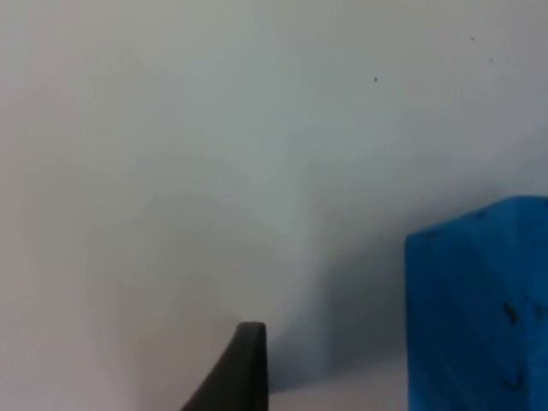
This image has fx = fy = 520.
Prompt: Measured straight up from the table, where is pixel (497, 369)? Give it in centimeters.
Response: 4.2

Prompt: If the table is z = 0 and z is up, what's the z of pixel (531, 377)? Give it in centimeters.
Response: 4.9

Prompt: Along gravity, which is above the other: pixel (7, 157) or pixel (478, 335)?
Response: pixel (478, 335)

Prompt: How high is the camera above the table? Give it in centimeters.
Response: 12.8

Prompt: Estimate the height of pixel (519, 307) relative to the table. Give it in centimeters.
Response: 4.7

